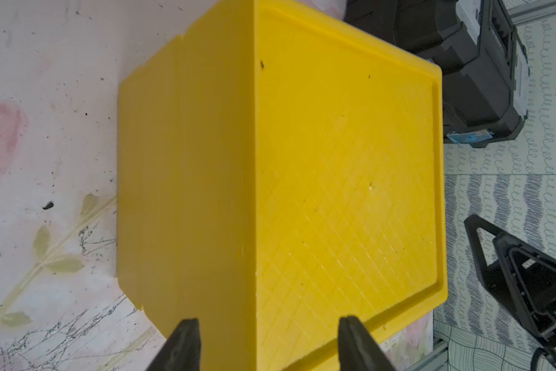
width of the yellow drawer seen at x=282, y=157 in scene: 29.1 cm.
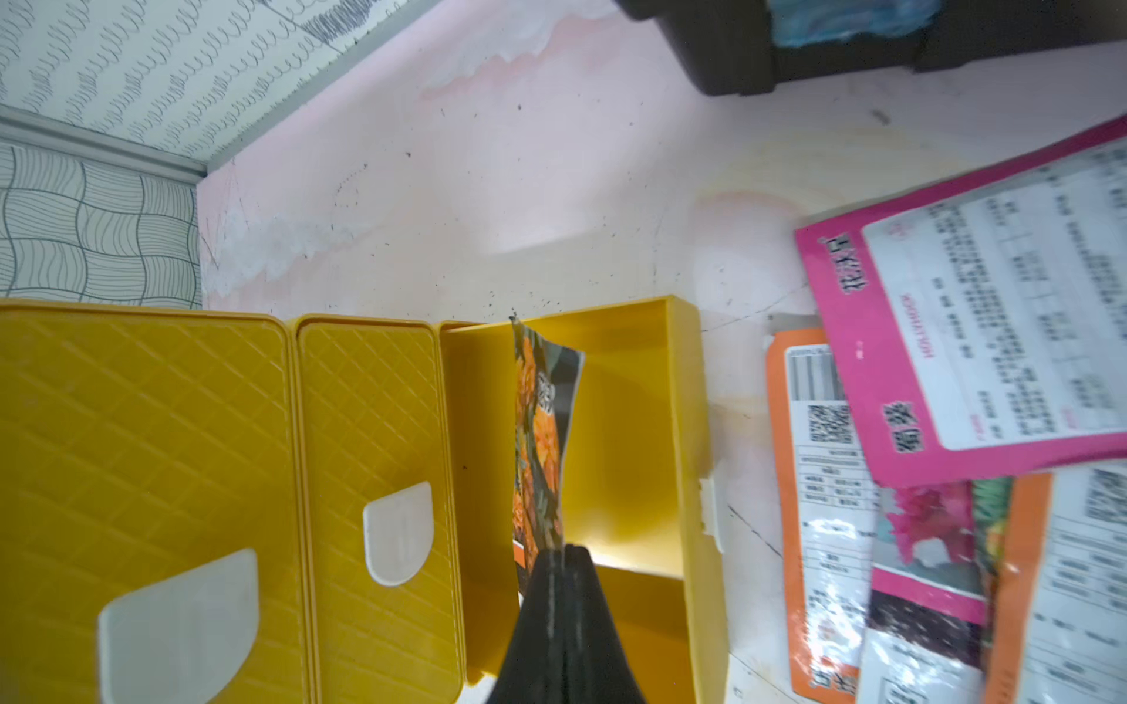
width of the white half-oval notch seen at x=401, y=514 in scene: 3.2 cm.
